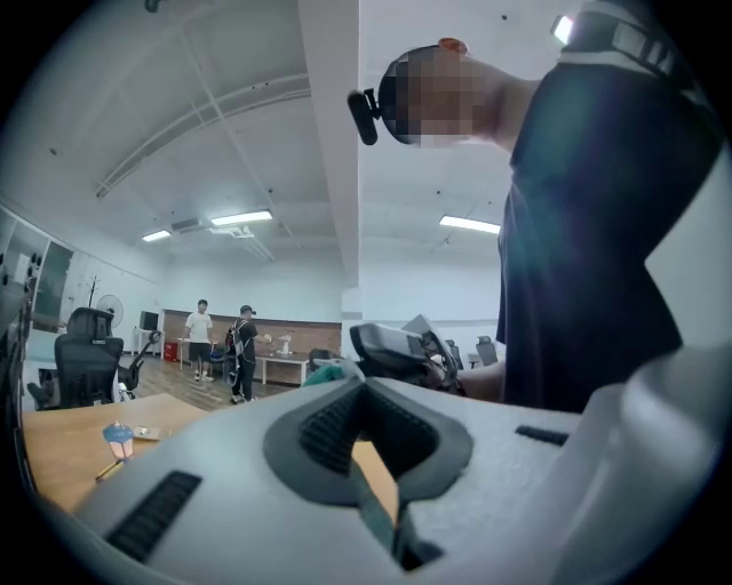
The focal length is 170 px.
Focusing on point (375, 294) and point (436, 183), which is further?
point (375, 294)

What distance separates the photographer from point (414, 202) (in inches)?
107.98

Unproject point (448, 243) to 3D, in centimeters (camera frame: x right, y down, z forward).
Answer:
(200.4, -115.9, 375.7)

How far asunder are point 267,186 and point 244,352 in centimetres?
253.0

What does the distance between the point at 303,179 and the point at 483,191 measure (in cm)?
289.2

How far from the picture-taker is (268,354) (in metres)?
2.820

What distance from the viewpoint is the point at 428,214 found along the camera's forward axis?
2.985 metres

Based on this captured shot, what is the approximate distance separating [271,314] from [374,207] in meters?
2.953

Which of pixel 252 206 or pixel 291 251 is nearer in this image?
pixel 252 206

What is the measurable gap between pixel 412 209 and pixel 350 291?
195.3 centimetres

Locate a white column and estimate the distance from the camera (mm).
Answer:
[332, 171], 963 mm

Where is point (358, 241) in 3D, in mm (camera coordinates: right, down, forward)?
(-57, -556, 1823)

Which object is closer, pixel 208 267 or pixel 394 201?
pixel 394 201

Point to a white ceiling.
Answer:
(229, 137)

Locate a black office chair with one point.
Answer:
(78, 366)

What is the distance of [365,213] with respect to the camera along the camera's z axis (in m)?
3.024

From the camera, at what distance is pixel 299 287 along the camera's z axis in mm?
3529

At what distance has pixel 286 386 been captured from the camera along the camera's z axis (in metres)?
3.106

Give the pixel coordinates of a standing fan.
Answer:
(109, 306)

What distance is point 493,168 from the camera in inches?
72.80

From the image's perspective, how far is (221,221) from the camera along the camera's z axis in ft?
7.128
